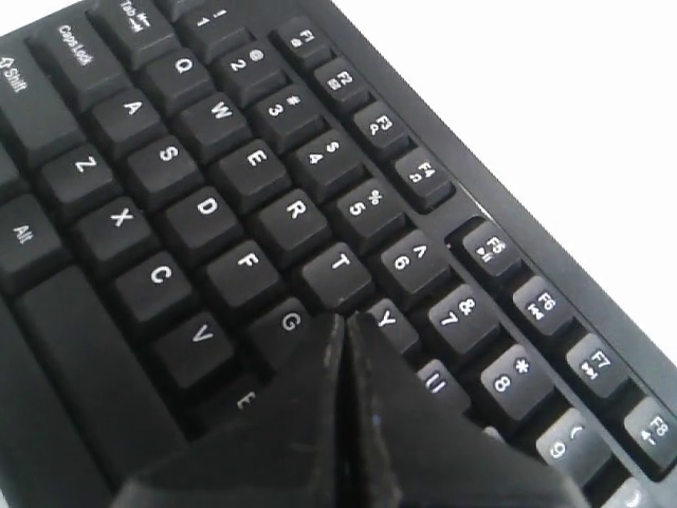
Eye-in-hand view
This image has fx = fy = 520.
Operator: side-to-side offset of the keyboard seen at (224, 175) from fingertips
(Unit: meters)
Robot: 0.031 left
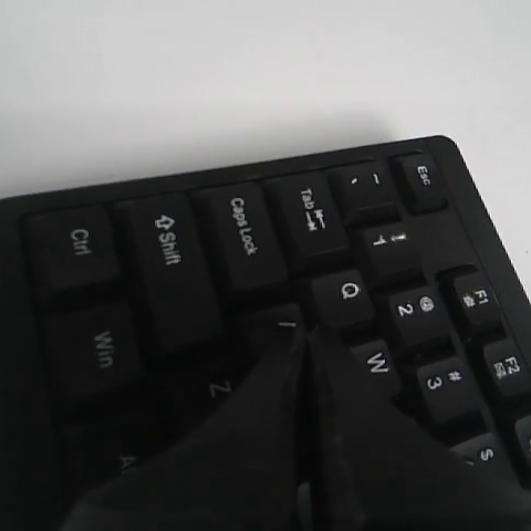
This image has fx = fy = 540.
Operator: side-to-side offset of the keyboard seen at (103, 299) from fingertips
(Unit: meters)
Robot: 0.044 left
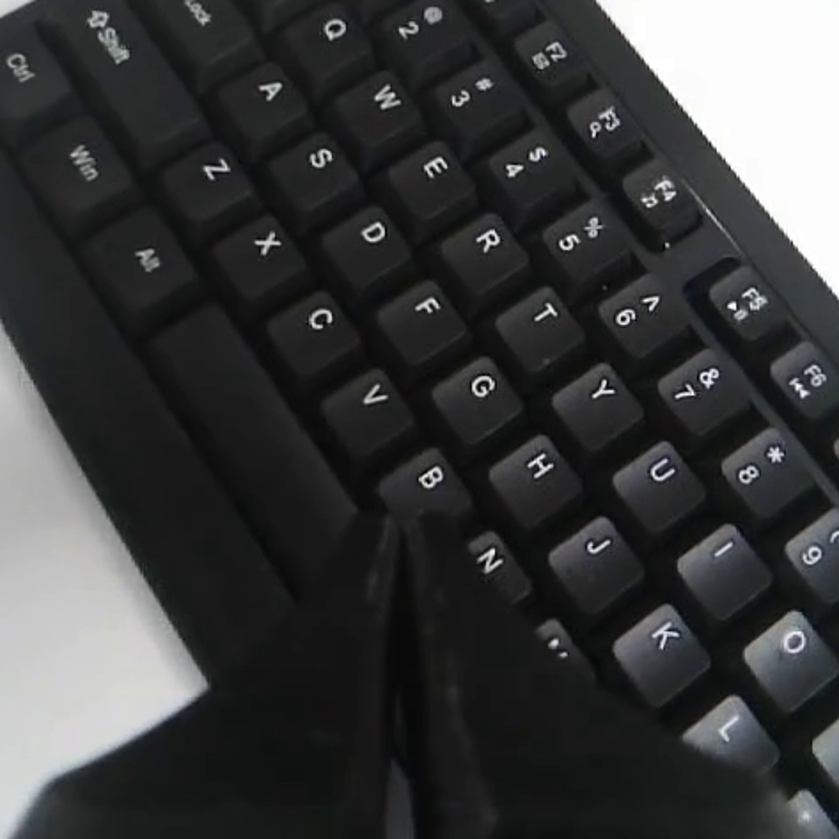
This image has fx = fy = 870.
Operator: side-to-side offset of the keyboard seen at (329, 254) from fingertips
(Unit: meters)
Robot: 0.013 left
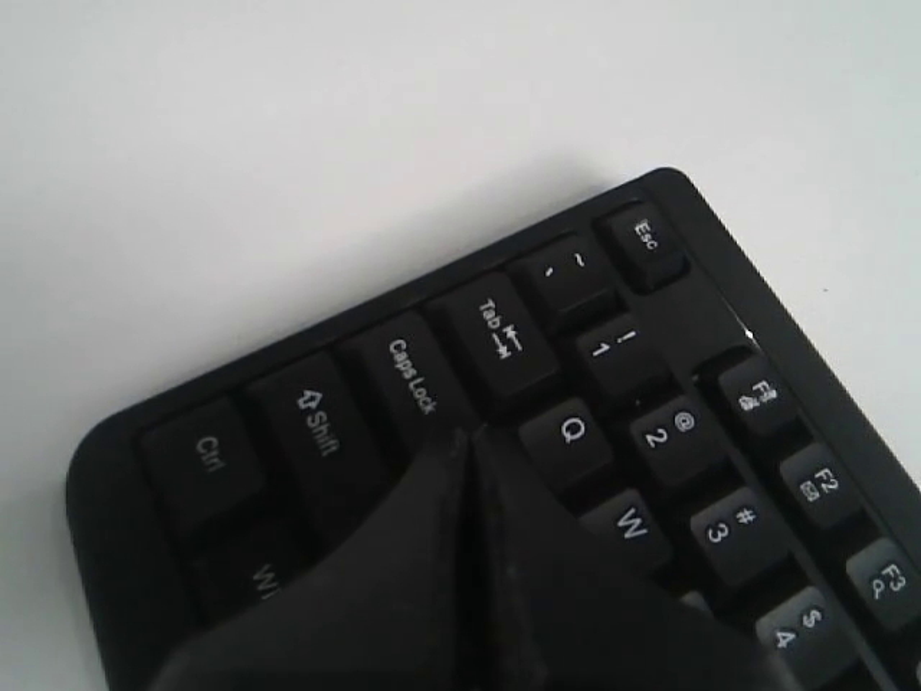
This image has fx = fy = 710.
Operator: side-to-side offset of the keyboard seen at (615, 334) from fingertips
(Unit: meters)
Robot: 0.029 right
